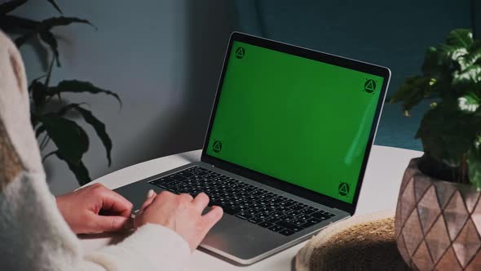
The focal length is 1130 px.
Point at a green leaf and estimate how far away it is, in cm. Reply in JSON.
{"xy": [80, 89], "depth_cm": 244.9}
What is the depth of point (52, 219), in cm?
118.1
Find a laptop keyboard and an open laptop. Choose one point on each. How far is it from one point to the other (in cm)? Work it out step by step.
Laptop keyboard: at (245, 200), depth: about 158.8 cm
Open laptop: at (280, 145), depth: about 165.7 cm
Gap across the image: about 9.1 cm
Depth gap = 165.7 - 158.8 = 6.9 cm
Distance = sqrt(gap across the image^2 + depth gap^2) = sqrt(9.1^2 + 6.9^2) = 11.4 cm
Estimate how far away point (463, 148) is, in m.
1.273
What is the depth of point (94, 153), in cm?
274.4
